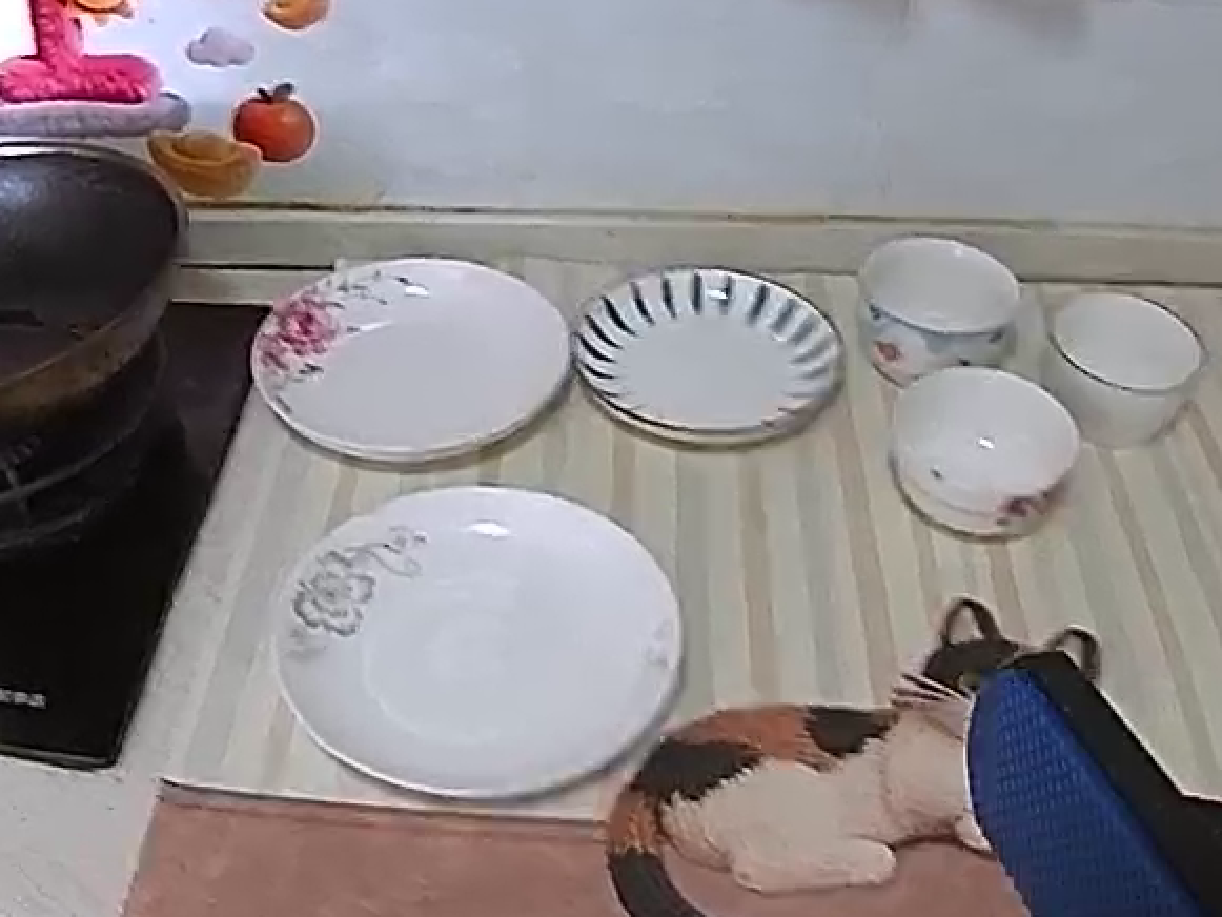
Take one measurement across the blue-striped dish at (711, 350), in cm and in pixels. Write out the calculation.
Real span ≈ 17.1 cm
Opposite edges: (575, 357), (842, 357)
Span in the image = 842 - 575 = 267 px
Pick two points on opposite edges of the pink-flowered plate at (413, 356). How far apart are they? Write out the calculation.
Real span ≈ 19.9 cm
Opposite edges: (251, 363), (568, 363)
Span in the image = 568 - 251 = 317 px
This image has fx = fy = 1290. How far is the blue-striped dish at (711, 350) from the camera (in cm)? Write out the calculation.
Depth = focal length * real span / span in the image = 1290 * 17.1 / 267 = 82.6 cm
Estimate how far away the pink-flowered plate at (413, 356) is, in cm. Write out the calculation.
Depth = focal length * real span / span in the image = 1290 * 19.9 / 317 = 81.0 cm
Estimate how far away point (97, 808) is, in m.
0.552
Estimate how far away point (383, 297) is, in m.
0.869
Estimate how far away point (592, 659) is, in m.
0.618
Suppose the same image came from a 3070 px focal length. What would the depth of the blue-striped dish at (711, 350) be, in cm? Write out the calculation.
Depth = focal length * real span / span in the image = 3070 * 17.1 / 267 = 196.6 cm
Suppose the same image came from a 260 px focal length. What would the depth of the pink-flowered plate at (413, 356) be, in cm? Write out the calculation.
Depth = focal length * real span / span in the image = 260 * 19.9 / 317 = 16.3 cm
